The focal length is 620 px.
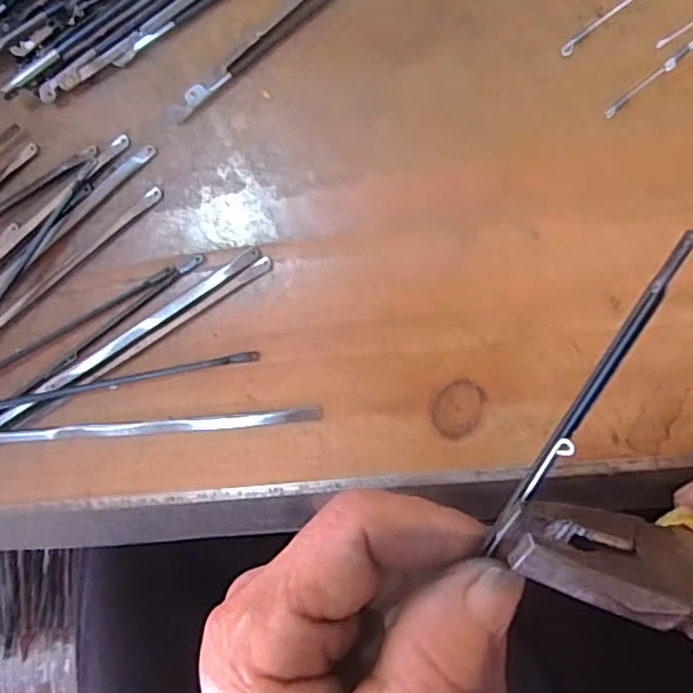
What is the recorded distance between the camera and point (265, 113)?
221 mm

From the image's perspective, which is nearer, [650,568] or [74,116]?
[650,568]

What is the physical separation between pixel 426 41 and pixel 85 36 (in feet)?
0.418

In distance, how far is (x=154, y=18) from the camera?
214 millimetres

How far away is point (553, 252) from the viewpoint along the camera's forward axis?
21.9 cm

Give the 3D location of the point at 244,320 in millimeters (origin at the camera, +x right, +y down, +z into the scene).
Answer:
(-38, -10, 228)

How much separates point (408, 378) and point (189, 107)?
0.422 feet

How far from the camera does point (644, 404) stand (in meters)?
0.222

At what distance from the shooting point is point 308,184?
22.3 cm

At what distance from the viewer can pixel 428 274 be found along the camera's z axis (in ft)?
0.729

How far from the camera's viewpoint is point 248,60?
0.219 meters

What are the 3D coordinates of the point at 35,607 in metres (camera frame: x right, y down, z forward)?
(-0.363, 0.301, 0.728)

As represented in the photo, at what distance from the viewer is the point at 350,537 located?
0.159 metres

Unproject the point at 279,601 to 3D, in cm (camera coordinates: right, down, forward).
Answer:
(-1.7, 6.0, 15.7)

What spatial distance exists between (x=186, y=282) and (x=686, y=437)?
179 mm

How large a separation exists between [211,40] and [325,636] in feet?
0.656

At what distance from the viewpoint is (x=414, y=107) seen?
21.7cm

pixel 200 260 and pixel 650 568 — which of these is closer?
pixel 650 568

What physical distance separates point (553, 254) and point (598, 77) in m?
0.063

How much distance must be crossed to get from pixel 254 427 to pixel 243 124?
0.114 m
